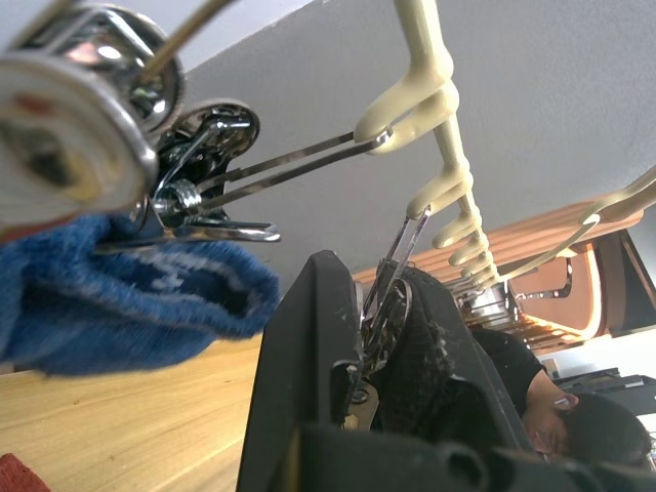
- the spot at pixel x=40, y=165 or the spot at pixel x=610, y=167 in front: the spot at pixel x=40, y=165
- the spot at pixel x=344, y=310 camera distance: 7.2cm
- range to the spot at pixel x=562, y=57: 43.2cm
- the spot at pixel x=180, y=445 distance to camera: 31.2cm
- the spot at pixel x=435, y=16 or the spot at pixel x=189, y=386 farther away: the spot at pixel x=189, y=386
